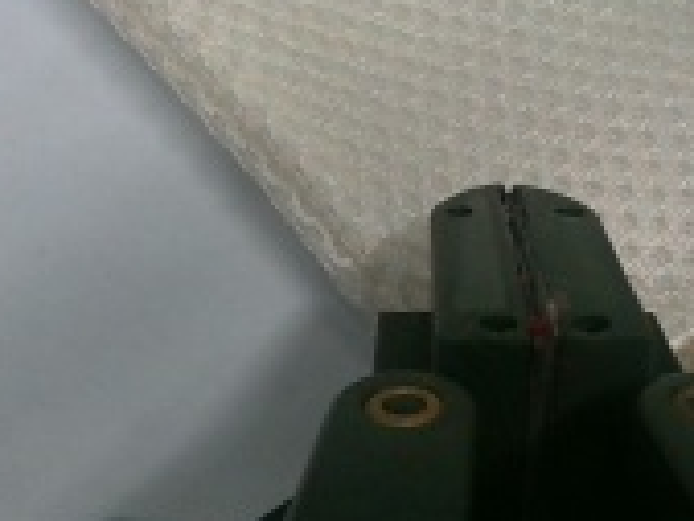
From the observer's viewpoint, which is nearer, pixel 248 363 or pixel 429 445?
pixel 429 445

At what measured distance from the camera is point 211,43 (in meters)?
0.124

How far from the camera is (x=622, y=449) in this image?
7.3cm

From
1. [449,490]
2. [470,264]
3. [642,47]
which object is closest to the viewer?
[449,490]

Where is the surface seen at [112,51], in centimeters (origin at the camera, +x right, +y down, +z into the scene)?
(-3.2, -2.9, 12.4)

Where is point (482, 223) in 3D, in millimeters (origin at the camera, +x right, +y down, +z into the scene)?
(14, -4, 93)

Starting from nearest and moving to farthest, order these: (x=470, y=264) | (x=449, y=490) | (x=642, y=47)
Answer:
1. (x=449, y=490)
2. (x=470, y=264)
3. (x=642, y=47)

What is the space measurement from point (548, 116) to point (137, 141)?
0.185 ft

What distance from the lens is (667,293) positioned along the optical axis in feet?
0.331

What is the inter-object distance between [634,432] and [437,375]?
1.6cm

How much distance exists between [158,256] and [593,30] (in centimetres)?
7.2

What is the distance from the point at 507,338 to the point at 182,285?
5.1 centimetres

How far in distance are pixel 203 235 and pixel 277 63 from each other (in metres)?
0.028

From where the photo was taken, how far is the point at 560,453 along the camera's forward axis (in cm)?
7.5

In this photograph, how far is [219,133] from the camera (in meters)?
0.118

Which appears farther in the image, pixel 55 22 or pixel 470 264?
pixel 55 22

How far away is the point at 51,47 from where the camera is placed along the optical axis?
12.4 cm

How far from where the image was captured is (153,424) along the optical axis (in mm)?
105

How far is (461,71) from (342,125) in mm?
20

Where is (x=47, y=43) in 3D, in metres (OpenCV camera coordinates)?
(-0.041, -0.030, 0.124)

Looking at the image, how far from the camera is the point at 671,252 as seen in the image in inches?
4.06

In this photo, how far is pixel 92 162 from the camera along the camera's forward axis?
0.118 meters
